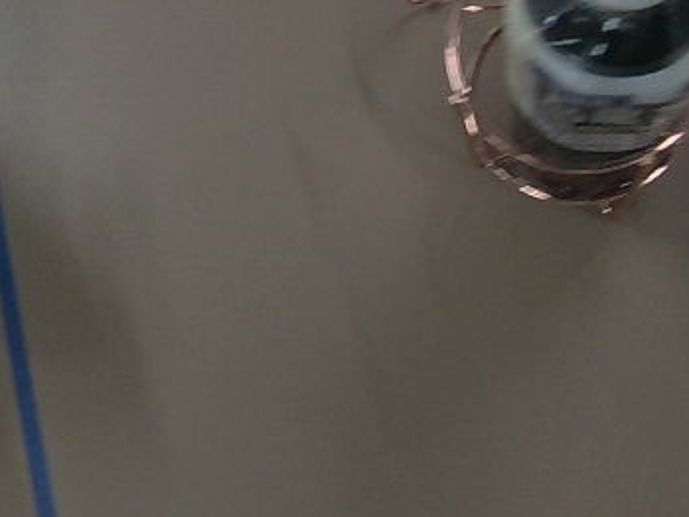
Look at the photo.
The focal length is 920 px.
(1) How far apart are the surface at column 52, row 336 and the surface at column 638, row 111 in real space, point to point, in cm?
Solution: 31.3 cm
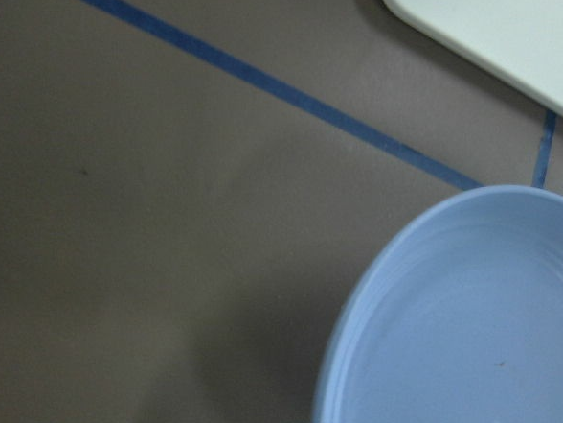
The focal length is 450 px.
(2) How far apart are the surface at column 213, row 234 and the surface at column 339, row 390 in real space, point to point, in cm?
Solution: 9.4 cm
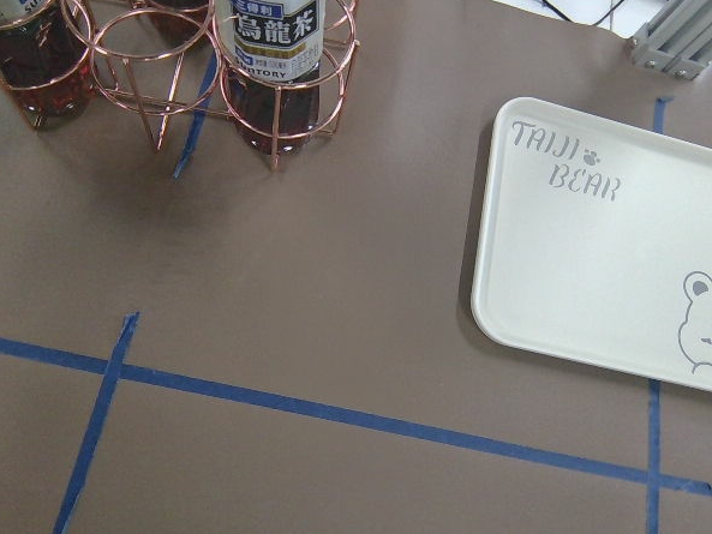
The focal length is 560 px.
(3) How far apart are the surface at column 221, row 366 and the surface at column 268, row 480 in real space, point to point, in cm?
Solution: 8.3 cm
